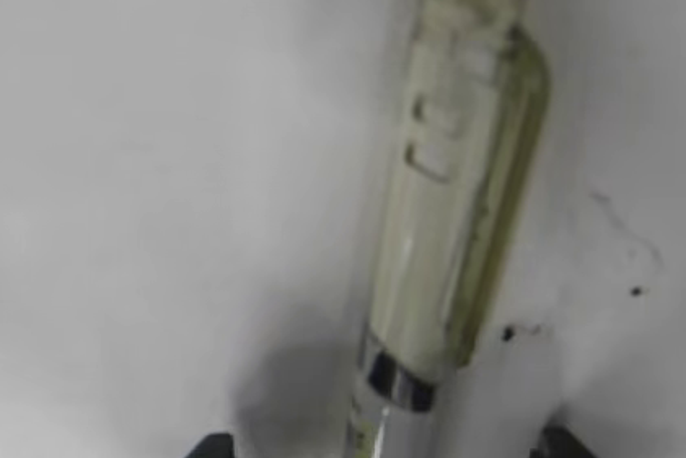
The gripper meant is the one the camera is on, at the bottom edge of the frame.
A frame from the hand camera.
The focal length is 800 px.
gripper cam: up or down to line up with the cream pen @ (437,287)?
up

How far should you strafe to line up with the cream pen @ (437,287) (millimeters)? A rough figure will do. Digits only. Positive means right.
7

